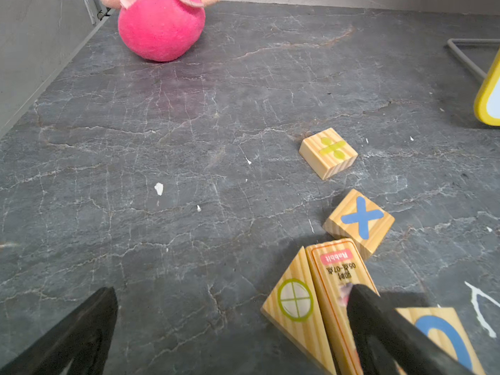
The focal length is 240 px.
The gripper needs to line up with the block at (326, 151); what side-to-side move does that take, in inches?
2.8 inches right

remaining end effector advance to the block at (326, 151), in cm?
10.2 centimeters

